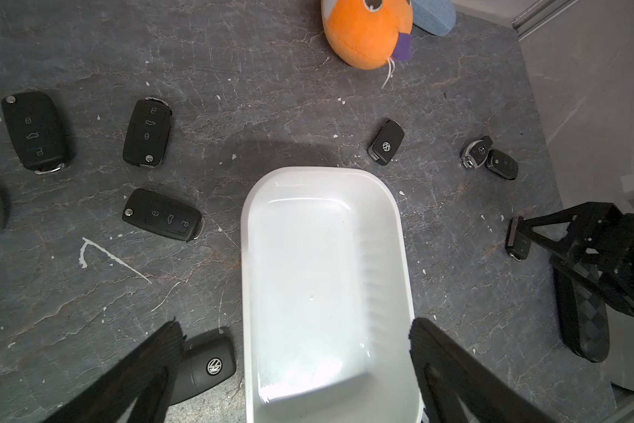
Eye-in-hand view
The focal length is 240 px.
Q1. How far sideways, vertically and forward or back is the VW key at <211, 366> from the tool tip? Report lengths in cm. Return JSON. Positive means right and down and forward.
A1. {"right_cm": -7.6, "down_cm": 13.0, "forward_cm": 6.5}

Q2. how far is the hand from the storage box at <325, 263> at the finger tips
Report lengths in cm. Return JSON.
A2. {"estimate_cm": 18.4}

